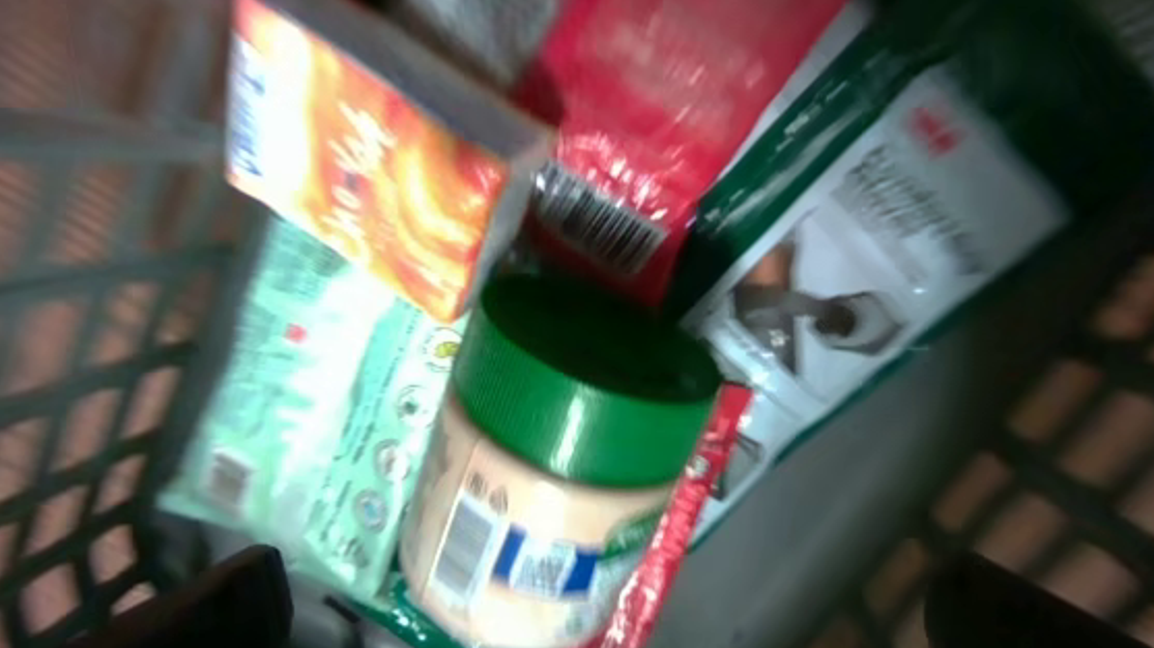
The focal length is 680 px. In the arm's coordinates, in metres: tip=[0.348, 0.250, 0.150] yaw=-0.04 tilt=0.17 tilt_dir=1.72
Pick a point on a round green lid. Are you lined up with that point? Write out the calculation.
Round green lid: at (585, 379)
Spot straight below the gripper: (605, 437)
Offset right in the picture: about -0.005 m
Offset up in the picture: about 0.013 m
Picture right, in the arm's axes = (cos(yaw), sin(yaw)) = (cos(-0.04), sin(-0.04)) = (0.999, -0.040)
Picture up, in the arm's axes = (-sin(yaw), cos(yaw)) = (0.040, 0.999)
Move = offset right * picture right + offset up * picture up = -0.005 * (0.999, -0.040) + 0.013 * (0.040, 0.999) = (-0.004, 0.013) m
New position = tip + move = (0.348, 0.250) + (-0.004, 0.013) = (0.344, 0.263) m
Length of the move = sqrt((-0.004)^2 + 0.013^2) = 0.014 m
Lined up (within 0.02 m)? 0.014 < 0.02, so yes
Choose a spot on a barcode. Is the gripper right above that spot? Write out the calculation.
Barcode: at (608, 232)
Spot straight below the gripper: (605, 437)
Offset right in the picture: about -0.002 m
Offset up in the picture: about 0.038 m
Picture right, in the arm's axes = (cos(yaw), sin(yaw)) = (cos(-0.04), sin(-0.04)) = (0.999, -0.040)
Picture up, in the arm's axes = (-sin(yaw), cos(yaw)) = (0.040, 0.999)
Move = offset right * picture right + offset up * picture up = -0.002 * (0.999, -0.040) + 0.038 * (0.040, 0.999) = (0.000, 0.038) m
New position = tip + move = (0.348, 0.250) + (0.000, 0.038) = (0.348, 0.288) m
Length of the move = sqrt(0.000^2 + 0.038^2) = 0.038 m
Lined up (within 0.02 m)? 0.038 >= 0.02, so no
